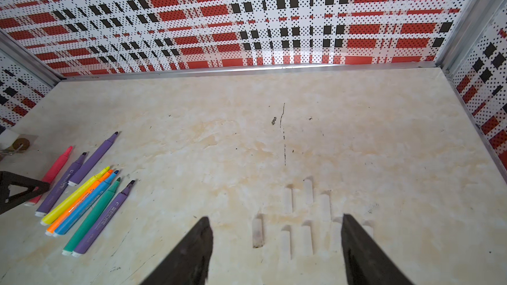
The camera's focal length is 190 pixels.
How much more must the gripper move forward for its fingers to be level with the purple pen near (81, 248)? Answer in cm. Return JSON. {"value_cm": 13.2}
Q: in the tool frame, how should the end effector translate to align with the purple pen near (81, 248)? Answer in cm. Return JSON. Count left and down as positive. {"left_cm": 32.4, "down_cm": 23.3}
